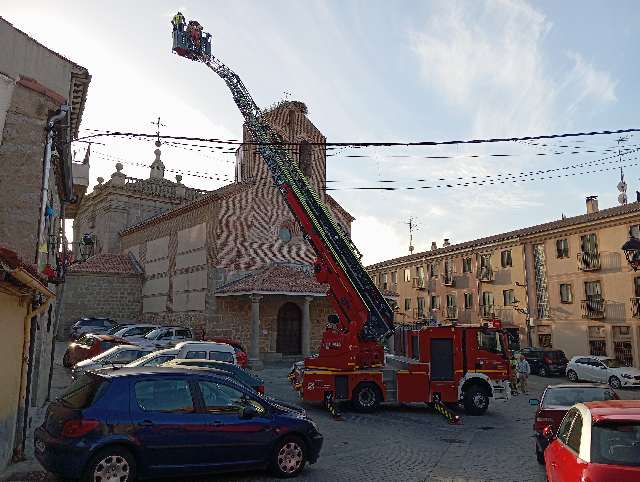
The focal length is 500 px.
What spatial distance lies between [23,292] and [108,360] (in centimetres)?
792

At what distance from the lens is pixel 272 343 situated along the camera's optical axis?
25.4m

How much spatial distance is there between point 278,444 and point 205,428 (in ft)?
3.86

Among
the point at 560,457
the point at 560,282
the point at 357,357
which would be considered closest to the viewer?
the point at 560,457

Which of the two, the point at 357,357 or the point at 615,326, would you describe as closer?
the point at 357,357

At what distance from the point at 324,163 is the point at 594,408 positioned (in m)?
25.6

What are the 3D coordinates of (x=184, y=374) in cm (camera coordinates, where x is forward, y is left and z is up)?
(679, 184, -181)

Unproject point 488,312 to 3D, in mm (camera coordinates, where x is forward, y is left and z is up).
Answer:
(35656, -11994, -5085)

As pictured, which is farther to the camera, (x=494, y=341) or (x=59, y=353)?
(x=59, y=353)

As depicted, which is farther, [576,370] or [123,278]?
[123,278]

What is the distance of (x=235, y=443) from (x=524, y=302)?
29778 mm

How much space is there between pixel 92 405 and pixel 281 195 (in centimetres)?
2078

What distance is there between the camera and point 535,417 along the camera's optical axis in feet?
29.2

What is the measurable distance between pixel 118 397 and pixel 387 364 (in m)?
9.92

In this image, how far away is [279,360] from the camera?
82.2ft

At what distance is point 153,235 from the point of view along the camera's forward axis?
1227 inches

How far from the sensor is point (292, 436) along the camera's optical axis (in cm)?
732

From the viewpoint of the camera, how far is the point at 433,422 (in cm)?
1272

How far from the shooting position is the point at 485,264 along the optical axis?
36.3m

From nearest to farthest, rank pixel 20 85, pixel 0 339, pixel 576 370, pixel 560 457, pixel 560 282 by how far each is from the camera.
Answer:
pixel 560 457 → pixel 0 339 → pixel 20 85 → pixel 576 370 → pixel 560 282

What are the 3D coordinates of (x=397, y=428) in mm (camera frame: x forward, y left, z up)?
(11852, -1842, -4428)

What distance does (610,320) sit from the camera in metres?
27.4

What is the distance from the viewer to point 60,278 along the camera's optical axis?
36.1ft
